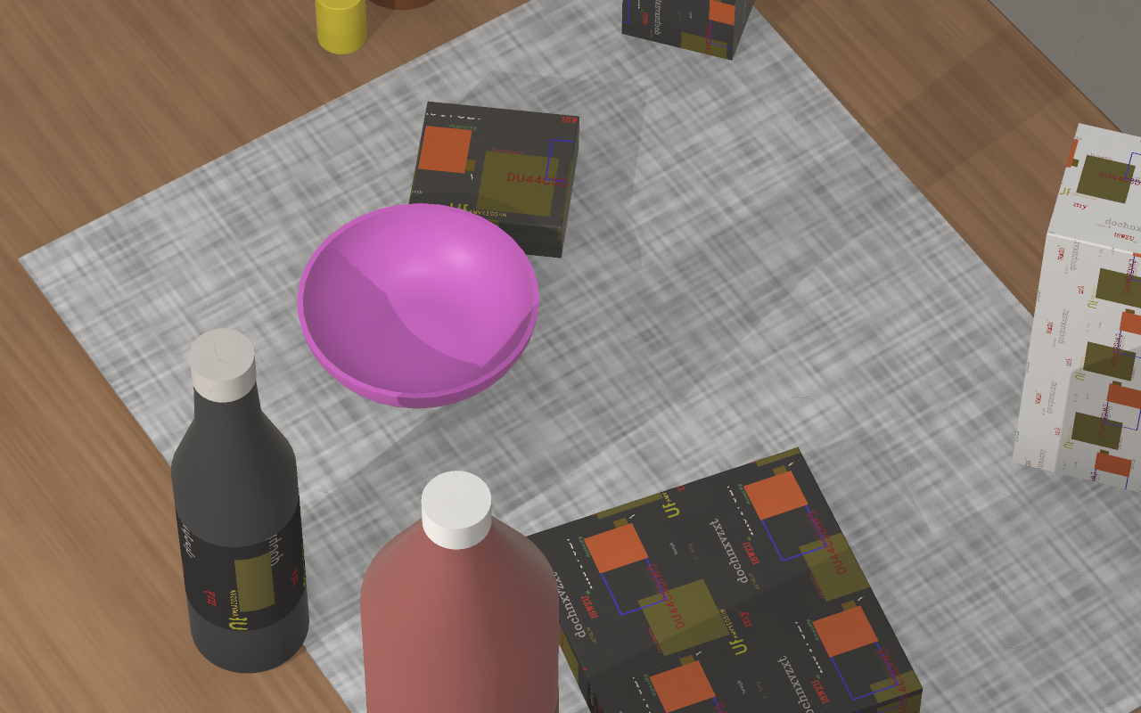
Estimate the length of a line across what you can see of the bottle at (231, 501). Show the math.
Real size ≈ 5.9 cm
Edges: (175, 508), (299, 493)
Size in the image = √((299 − 175)² + (508 − 493)²) = 125 px
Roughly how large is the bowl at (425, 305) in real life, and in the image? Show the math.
Real size ≈ 12.6 cm
Edges: (298, 314), (539, 297)
Size in the image = √((539 − 298)² + (314 − 297)²) = 242 px
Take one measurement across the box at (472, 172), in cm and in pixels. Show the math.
Real size ≈ 8.4 cm
Edges: (416, 164), (571, 188)
Size in the image = √((571 − 416)² + (188 − 164)²) = 157 px
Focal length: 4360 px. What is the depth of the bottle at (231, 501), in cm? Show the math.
Distance from the camera = focal length × real size / size in the image = 4360 × 5.9 / 125 = 205.8 cm
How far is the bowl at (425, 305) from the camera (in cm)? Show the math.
Distance from the camera = focal length × real size / size in the image = 4360 × 12.6 / 242 = 227.0 cm
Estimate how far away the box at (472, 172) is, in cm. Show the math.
Distance from the camera = focal length × real size / size in the image = 4360 × 8.4 / 157 = 233.3 cm
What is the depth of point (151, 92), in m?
2.400
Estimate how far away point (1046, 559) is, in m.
2.220
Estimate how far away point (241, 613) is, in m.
2.133
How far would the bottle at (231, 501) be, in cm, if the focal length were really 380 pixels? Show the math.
Distance from the camera = focal length × real size / size in the image = 380 × 5.9 / 125 = 17.9 cm
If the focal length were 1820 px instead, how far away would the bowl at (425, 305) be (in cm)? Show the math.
Distance from the camera = focal length × real size / size in the image = 1820 × 12.6 / 242 = 94.8 cm
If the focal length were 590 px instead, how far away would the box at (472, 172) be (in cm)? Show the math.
Distance from the camera = focal length × real size / size in the image = 590 × 8.4 / 157 = 31.6 cm
